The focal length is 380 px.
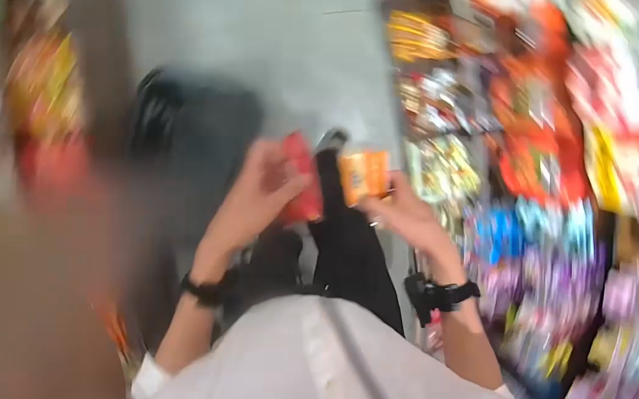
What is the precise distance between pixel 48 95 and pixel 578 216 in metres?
1.378

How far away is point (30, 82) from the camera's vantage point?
680 millimetres

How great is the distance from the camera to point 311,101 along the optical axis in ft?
4.627

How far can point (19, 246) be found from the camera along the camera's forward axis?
651 millimetres

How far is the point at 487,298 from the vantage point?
1154 millimetres

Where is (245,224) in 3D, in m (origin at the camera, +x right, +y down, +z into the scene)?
(-0.090, 0.031, 0.455)

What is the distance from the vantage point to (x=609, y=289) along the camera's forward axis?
725 millimetres

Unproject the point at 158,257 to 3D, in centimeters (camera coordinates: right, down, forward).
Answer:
(-51.8, 19.0, 113.9)

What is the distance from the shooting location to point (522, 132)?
0.901m

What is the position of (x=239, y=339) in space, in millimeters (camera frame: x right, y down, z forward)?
(-83, 151, 384)

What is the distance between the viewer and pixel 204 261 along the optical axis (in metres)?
0.442

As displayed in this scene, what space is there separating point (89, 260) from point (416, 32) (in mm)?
1349

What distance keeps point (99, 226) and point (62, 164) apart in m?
0.189

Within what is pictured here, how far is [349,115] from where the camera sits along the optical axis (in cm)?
148.5

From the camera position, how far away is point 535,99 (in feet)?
2.402

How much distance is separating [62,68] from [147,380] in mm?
796
